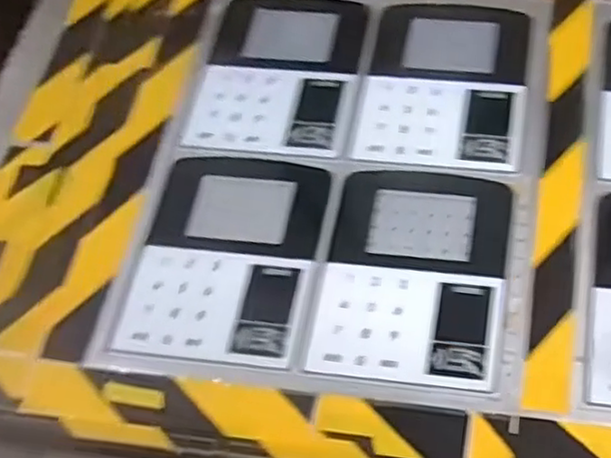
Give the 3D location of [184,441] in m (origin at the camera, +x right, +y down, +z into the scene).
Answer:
(-0.085, 0.155, 0.526)

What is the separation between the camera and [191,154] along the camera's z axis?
0.652 meters

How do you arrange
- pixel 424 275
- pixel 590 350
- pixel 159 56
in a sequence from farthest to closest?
pixel 159 56
pixel 424 275
pixel 590 350

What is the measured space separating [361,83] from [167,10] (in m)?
0.218

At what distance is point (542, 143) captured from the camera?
57.3 centimetres

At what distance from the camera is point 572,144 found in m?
0.565

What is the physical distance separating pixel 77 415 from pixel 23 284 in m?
0.137

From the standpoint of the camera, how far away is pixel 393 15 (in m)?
0.676

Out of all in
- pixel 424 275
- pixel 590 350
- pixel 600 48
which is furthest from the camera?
pixel 600 48

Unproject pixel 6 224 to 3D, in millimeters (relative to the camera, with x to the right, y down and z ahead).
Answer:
(-246, -2, 657)

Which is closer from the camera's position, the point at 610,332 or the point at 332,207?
the point at 610,332

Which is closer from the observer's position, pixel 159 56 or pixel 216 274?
pixel 216 274

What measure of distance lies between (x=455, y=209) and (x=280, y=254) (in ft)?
0.491

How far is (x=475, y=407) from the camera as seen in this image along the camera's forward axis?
1.580ft

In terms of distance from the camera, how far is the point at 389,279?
550 mm

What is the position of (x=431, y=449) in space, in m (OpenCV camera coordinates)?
(0.089, 0.158, 0.482)

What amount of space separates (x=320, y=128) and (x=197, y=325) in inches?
7.96

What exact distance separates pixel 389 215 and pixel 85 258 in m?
0.257

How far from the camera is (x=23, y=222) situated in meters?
0.653

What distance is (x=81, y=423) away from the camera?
54.5cm

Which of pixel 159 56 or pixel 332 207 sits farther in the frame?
pixel 159 56

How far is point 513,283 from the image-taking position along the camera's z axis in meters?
0.520

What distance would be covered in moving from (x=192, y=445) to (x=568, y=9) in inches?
19.82
